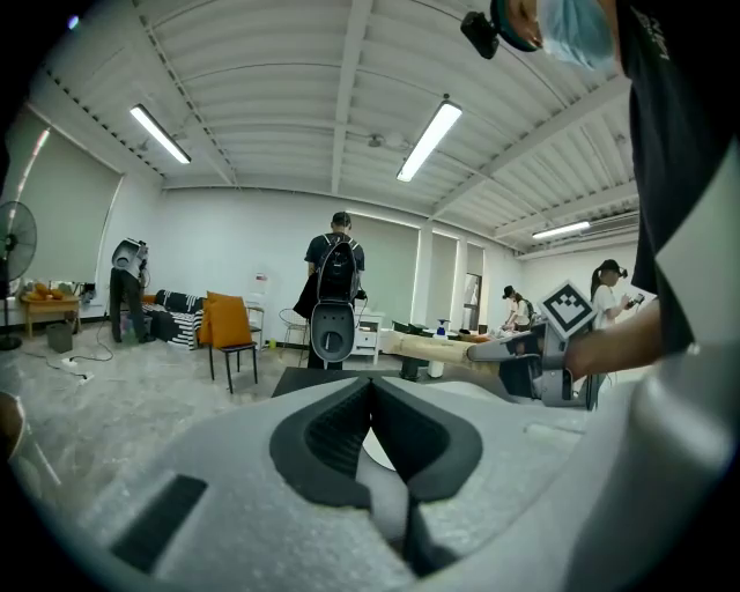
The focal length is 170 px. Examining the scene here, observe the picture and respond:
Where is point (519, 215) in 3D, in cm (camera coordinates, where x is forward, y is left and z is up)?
(266.0, -297.2, 152.4)

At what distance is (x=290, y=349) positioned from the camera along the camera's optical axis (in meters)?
2.708

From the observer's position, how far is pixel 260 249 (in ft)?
8.561

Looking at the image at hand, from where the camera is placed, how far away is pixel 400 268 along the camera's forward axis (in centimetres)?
333.7

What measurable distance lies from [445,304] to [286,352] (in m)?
3.188

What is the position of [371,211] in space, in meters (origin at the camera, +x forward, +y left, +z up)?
(3.178, -0.038, 1.570)

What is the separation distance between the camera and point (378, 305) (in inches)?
125.76

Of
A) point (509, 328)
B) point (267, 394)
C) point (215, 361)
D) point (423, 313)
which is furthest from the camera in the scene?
point (423, 313)

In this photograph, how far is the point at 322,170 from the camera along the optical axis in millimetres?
2426

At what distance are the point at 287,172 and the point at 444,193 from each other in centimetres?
272.2

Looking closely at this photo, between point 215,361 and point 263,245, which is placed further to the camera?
point 263,245

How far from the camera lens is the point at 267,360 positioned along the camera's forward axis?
2119 millimetres

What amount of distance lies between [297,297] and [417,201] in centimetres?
282.6

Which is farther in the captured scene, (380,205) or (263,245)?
(380,205)

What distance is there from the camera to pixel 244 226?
8.296 ft

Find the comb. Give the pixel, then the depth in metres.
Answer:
(435, 343), 0.292 metres

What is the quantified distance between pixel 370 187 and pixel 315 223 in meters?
1.172

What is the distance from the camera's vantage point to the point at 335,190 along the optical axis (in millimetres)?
2668
